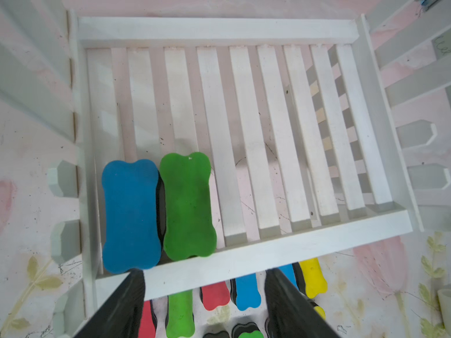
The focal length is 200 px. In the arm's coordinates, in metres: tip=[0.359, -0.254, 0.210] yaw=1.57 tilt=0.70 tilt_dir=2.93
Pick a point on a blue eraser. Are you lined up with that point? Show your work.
Blue eraser: at (132, 248)
Where the gripper would land if it went straight down: (193, 258)
Error right in the picture ≈ -0.042 m
Error up in the picture ≈ 0.008 m
Picture right, in the arm's axes = (cos(yaw), sin(yaw)) = (cos(1.57), sin(1.57)) = (0.001, 1.000)
Picture up, in the arm's axes = (-sin(yaw), cos(yaw)) = (-1.000, 0.001)
Move = error right · picture right + error up · picture up = -0.042 · (0.001, 1.000) + 0.008 · (-1.000, 0.001) = (-0.008, -0.042) m
New position = tip + move = (0.359, -0.254) + (-0.008, -0.042) = (0.351, -0.296) m
Distance to move = √((-0.008)² + (-0.042)²) = 0.043 m
Lined up (within 0.02 m)? 0.043 ≥ 0.02, so no
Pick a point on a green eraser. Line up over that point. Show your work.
Green eraser: at (190, 237)
Where the gripper would land if it went straight down: (193, 258)
Error right in the picture ≈ -0.004 m
Error up in the picture ≈ 0.014 m
Picture right, in the arm's axes = (cos(yaw), sin(yaw)) = (cos(1.57), sin(1.57)) = (0.001, 1.000)
Picture up, in the arm's axes = (-sin(yaw), cos(yaw)) = (-1.000, 0.001)
Move = error right · picture right + error up · picture up = -0.004 · (0.001, 1.000) + 0.014 · (-1.000, 0.001) = (-0.014, -0.004) m
New position = tip + move = (0.359, -0.254) + (-0.014, -0.004) = (0.345, -0.258) m
Distance to move = √((-0.014)² + (-0.004)²) = 0.015 m
Lined up to begin with (within 0.02 m)? 0.015 < 0.02, so yes
